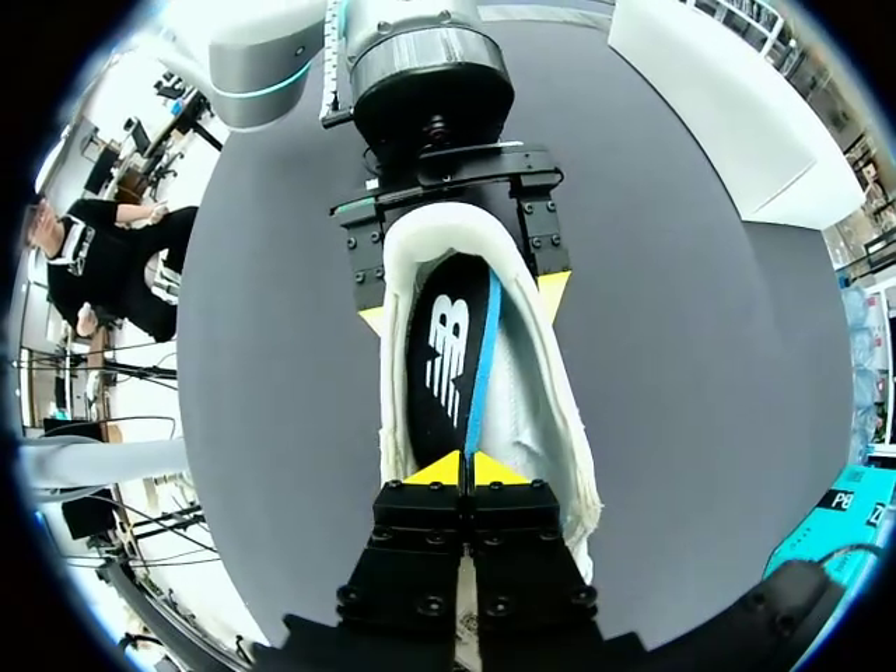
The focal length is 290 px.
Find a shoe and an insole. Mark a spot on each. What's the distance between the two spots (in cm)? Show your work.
Shoe: pixel (473, 378), depth ≈ 11.2 cm
Insole: pixel (452, 332), depth ≈ 12.1 cm
Offset in the image plane ≈ 2.0 cm
Depth offset = 12.1 − 11.2 = 0.9 cm
Straight-line distance = √(offset in the image plane² + depth offset²) = √(2.0² + 0.9²) = 2.2 cm
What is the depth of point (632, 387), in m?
0.185
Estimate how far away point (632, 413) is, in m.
0.183
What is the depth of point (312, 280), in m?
0.220
